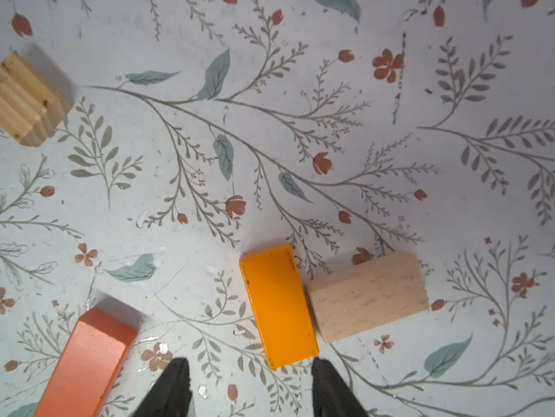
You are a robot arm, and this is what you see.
If the tan wooden block at (372, 294) slides right in the image, does the sideways gap between it and the orange block at (100, 339) get smaller?
no
In a mirror-image copy of this photo, is the orange block at (100, 339) to the right or left of the tan wooden block at (372, 294)?
right
